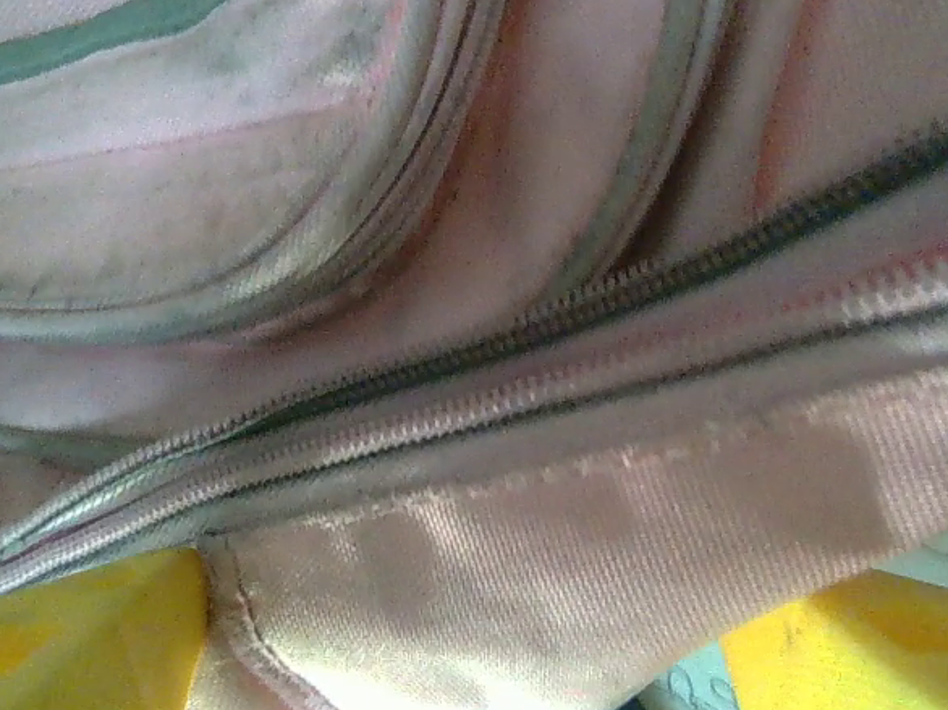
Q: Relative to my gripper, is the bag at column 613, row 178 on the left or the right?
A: right
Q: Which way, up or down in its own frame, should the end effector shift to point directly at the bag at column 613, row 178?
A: up
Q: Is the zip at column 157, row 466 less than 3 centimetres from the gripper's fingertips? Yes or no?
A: No.
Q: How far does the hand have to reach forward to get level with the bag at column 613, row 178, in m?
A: 0.028
